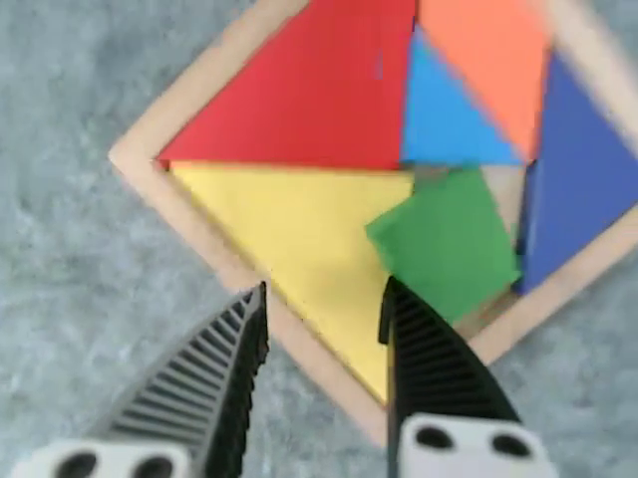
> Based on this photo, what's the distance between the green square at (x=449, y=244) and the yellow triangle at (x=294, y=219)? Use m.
~0.042 m
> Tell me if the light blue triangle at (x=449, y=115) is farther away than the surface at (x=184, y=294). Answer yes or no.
no
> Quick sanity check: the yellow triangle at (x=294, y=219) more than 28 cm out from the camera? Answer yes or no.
no
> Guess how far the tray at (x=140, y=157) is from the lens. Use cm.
~11.9 cm
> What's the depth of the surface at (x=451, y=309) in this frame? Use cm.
~12.4 cm
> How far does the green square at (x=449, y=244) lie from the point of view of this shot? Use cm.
~11.9 cm
